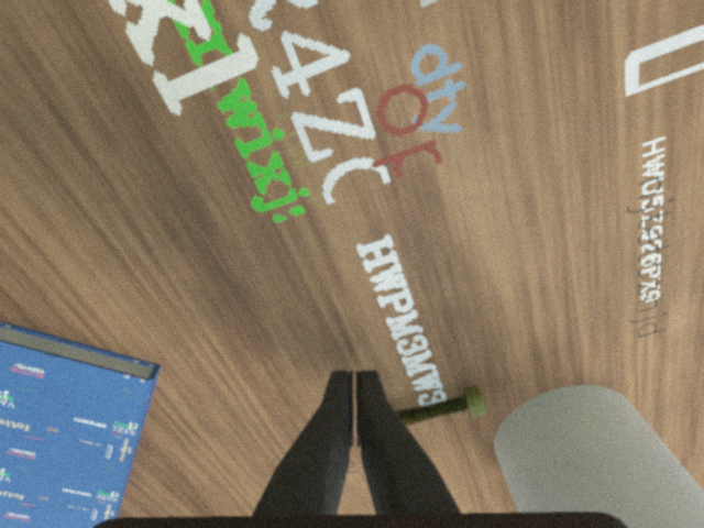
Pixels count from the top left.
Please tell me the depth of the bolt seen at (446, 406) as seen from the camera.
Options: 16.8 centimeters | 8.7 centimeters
16.8 centimeters
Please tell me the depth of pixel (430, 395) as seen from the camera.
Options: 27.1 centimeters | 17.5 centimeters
17.5 centimeters
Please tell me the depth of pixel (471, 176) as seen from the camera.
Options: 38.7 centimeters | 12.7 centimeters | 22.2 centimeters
12.7 centimeters
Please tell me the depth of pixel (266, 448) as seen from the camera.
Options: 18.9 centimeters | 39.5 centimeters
18.9 centimeters
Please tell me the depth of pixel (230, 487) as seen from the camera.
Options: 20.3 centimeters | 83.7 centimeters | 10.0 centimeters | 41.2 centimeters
20.3 centimeters
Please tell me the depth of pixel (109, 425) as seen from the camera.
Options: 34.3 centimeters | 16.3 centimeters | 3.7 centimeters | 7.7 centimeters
16.3 centimeters
